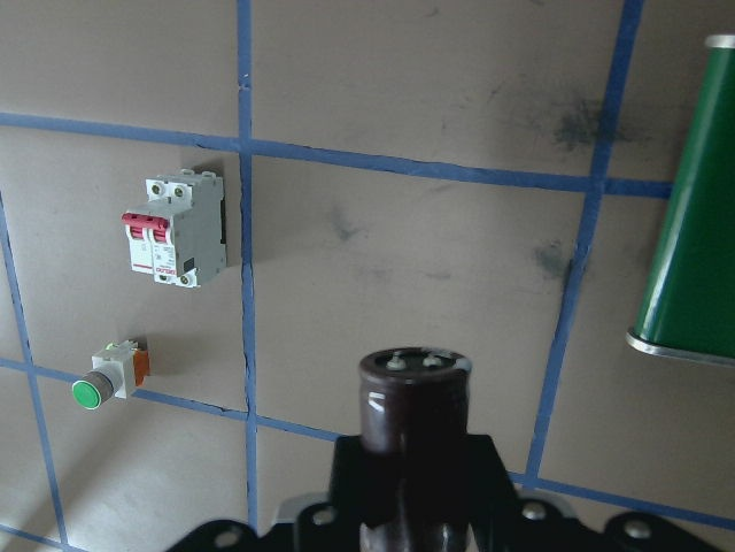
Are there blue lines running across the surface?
Yes, there are.
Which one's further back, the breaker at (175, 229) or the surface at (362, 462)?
the breaker at (175, 229)
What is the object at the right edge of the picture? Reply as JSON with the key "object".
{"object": "green container with silver rims"}
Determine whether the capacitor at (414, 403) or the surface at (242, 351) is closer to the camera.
the capacitor at (414, 403)
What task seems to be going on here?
The gripper seems to be picking up or placing a dark cylindrical part with two terminals on top.
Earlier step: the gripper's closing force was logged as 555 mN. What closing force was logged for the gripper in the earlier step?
555 mN
